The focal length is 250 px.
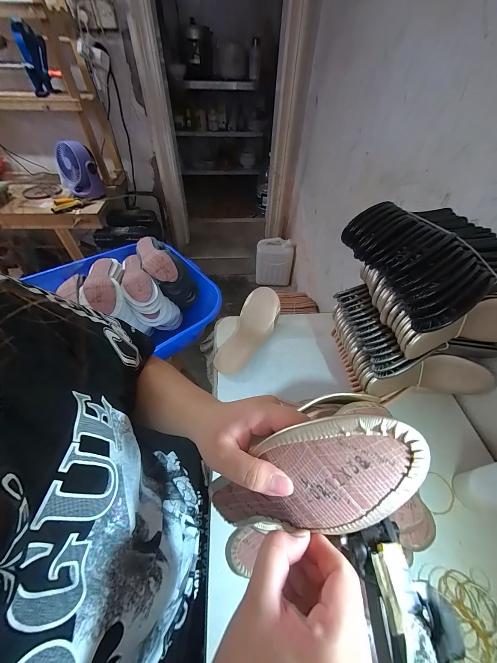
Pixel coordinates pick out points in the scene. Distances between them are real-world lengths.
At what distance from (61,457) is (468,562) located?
0.558 meters

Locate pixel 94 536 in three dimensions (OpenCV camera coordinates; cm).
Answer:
(-12.5, 16.7, 20.3)

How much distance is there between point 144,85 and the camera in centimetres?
127.4

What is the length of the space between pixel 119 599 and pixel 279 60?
8.099 ft

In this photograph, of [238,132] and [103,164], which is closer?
[103,164]

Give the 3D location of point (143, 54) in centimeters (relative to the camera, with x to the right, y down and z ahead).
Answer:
(-50.4, -132.8, 120.0)

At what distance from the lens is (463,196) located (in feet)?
1.656

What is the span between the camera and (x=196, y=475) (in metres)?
0.467

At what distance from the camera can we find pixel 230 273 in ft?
6.766

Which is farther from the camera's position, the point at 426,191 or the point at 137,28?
the point at 137,28

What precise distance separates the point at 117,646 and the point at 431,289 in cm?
44.0

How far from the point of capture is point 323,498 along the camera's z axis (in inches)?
6.95

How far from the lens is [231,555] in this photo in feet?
1.202

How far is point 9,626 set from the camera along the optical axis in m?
0.149

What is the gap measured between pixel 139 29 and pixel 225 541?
1942 mm

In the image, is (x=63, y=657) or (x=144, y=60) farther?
(x=144, y=60)

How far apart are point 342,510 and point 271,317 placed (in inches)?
19.75

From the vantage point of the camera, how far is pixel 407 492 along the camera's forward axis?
0.521 feet

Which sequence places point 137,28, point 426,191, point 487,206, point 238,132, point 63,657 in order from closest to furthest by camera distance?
point 63,657 < point 487,206 < point 426,191 < point 137,28 < point 238,132

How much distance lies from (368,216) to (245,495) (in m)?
0.396

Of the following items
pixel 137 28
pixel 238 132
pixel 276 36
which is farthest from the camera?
pixel 238 132

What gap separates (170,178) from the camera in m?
1.620

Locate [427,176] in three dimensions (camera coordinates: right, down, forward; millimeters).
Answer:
(417, -361, 582)
